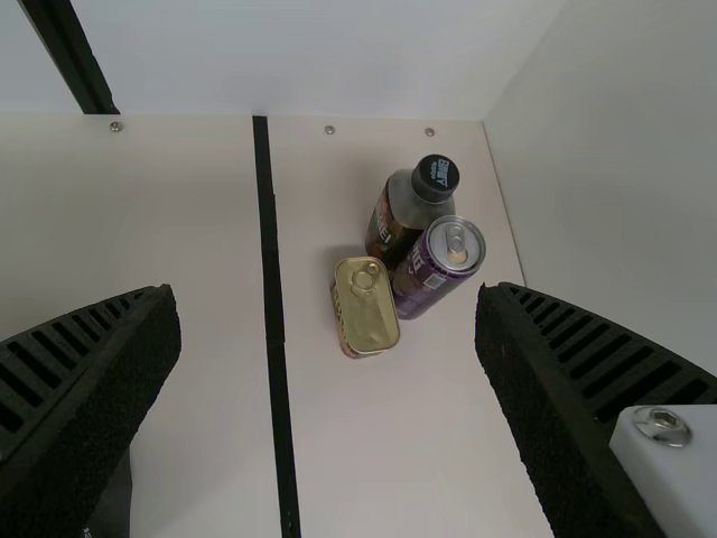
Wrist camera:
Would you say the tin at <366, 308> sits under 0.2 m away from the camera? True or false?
false

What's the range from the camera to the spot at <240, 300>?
0.472 m

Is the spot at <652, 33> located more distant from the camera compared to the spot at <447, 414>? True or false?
false

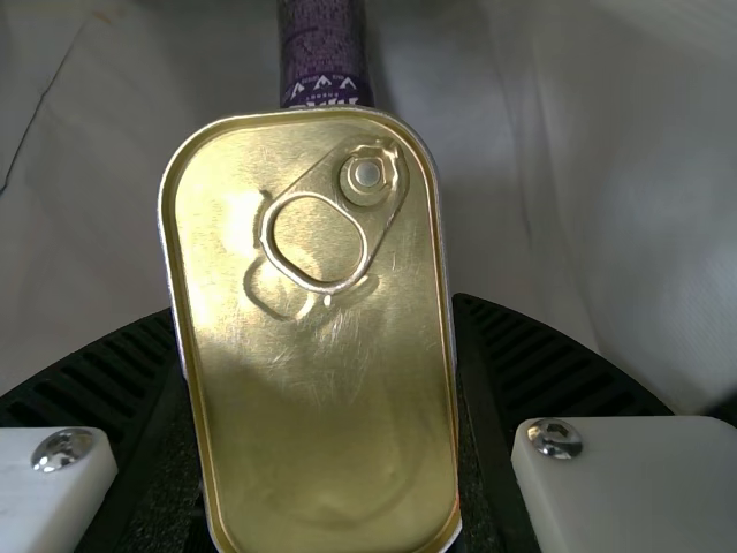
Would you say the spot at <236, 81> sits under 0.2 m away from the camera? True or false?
false

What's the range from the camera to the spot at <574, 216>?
0.262 m

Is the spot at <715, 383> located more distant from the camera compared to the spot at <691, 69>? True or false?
false

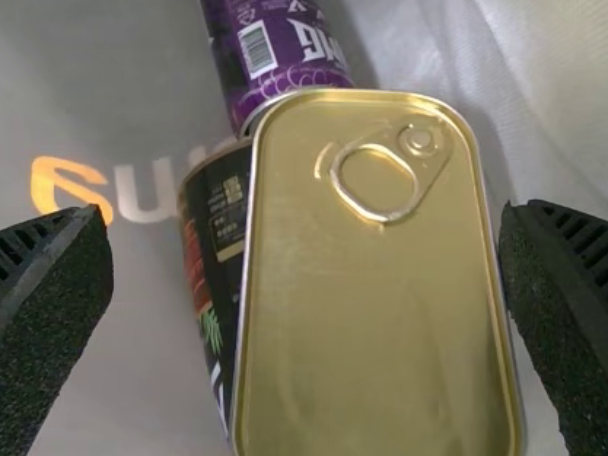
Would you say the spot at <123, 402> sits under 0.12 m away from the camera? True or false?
false

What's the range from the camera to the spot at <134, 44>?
0.302 m

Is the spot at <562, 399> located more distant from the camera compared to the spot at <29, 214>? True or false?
false

